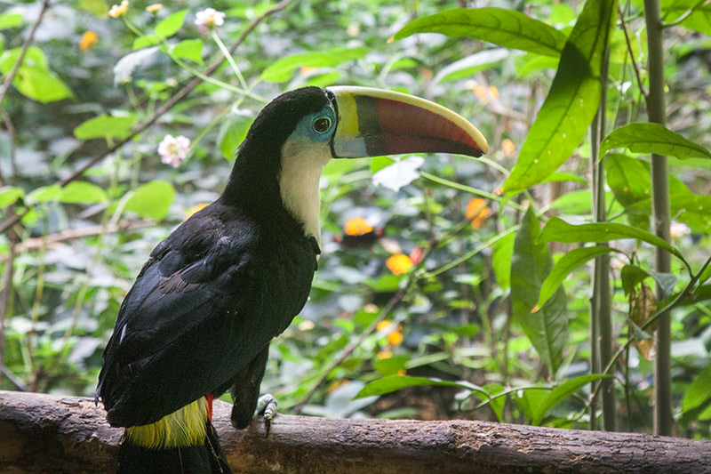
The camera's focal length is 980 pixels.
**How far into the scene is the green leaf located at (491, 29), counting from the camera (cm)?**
95.7 centimetres

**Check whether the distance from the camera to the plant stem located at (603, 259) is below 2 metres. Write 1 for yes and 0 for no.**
1

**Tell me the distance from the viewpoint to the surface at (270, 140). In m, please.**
1.014 metres

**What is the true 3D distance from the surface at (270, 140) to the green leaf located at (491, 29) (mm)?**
250 millimetres

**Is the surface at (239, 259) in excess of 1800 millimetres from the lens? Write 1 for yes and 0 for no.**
0

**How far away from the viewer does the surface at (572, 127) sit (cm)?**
96.1 centimetres

